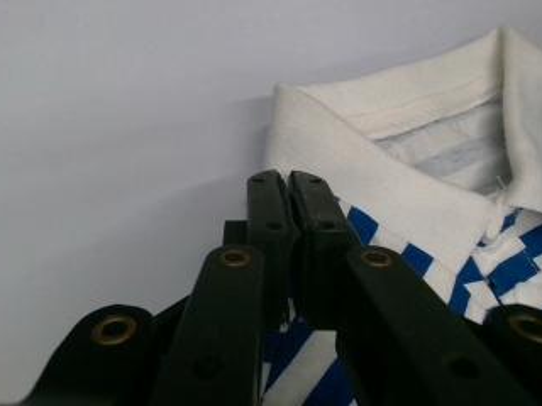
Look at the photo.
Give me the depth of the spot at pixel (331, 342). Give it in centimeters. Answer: roughly 8.6 cm
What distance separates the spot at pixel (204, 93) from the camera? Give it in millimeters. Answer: roughly 134 mm
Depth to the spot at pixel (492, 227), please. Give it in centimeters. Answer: roughly 12.5 cm
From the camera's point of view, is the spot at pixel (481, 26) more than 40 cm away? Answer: nope
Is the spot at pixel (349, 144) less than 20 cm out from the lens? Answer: yep
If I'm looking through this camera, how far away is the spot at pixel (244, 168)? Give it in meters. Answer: roughly 0.127 m
